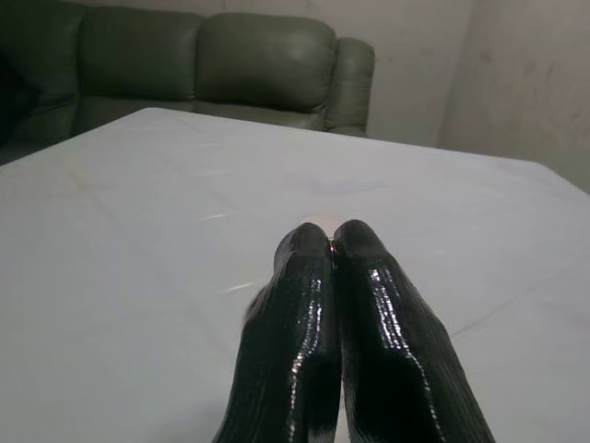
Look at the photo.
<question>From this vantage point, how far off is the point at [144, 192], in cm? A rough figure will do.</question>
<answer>38 centimetres, roughly.</answer>
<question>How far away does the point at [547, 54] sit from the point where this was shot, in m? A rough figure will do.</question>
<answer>The point at [547, 54] sits about 0.93 metres away.</answer>
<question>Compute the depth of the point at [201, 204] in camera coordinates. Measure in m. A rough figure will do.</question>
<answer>0.36 metres, roughly.</answer>
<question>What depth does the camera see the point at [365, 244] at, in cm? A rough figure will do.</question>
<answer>The point at [365, 244] sits about 8 centimetres away.</answer>
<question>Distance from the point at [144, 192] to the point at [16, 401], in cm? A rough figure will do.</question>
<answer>Just about 24 centimetres.</answer>
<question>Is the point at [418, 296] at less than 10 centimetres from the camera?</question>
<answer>yes</answer>
